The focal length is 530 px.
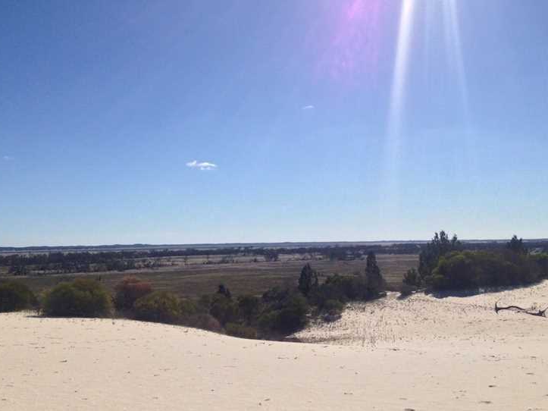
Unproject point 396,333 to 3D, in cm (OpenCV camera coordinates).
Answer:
(674, 702, 2910)

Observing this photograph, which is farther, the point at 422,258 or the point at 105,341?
the point at 422,258

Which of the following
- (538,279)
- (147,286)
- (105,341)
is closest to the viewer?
(105,341)

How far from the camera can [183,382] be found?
10.5 m

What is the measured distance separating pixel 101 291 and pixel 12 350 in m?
11.0

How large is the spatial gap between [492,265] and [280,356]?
119ft

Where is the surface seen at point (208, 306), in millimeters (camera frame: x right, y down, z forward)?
(-4141, 6445, 33871)

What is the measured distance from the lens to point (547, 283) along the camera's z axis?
44562 millimetres

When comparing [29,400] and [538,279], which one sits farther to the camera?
[538,279]

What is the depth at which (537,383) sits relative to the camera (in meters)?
10.5

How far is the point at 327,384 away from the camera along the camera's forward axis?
34.8ft

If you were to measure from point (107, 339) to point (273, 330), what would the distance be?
1776 centimetres

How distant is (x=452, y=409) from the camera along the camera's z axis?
8453mm

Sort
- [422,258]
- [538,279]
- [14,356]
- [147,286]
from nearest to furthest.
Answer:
[14,356]
[147,286]
[538,279]
[422,258]

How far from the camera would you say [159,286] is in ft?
215

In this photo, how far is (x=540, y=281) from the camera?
46.6 metres

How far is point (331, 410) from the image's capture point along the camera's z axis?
334 inches

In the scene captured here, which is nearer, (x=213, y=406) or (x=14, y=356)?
(x=213, y=406)

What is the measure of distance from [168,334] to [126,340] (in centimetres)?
224

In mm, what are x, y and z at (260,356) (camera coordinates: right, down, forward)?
(-362, 4039, 14193)

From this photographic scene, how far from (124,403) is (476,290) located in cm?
3970

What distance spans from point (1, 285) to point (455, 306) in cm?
2777

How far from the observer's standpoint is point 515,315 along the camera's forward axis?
101 feet
